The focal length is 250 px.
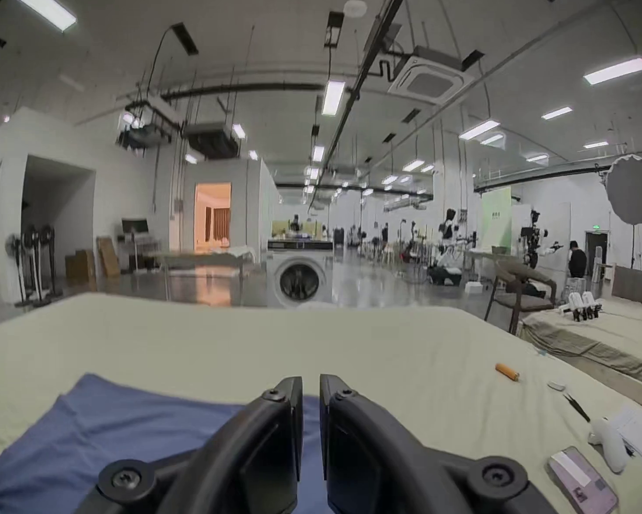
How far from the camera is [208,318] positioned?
33.19 inches

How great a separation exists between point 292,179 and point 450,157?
5533 mm

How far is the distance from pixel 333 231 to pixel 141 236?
5.801 meters

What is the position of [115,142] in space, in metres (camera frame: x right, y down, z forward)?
(-5.058, -2.932, 4.362)

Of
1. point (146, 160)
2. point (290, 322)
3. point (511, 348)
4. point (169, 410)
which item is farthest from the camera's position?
point (146, 160)

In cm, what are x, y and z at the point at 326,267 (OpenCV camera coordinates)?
(4.4, 9.2, 213.5)

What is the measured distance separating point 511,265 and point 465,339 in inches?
73.62

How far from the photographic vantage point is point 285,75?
5205mm

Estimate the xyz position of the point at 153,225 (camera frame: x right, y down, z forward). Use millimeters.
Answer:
(-4447, -903, 5634)

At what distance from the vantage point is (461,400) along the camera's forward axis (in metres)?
0.394

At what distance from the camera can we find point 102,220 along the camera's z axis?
4013mm

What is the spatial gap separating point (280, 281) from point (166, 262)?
1.072 metres

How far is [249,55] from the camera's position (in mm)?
4420

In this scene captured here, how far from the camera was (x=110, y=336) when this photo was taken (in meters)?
0.570

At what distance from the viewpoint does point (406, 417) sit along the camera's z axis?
1.200ft

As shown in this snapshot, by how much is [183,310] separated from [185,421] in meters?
0.687

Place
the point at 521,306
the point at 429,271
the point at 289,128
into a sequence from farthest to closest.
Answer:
1. the point at 289,128
2. the point at 429,271
3. the point at 521,306

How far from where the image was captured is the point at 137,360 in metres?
0.476

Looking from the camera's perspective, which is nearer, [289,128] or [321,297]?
[321,297]

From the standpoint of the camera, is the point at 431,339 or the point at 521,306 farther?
the point at 521,306

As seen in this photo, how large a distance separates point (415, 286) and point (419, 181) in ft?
18.872

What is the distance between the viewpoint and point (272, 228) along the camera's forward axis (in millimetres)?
7516

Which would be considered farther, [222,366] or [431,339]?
[431,339]
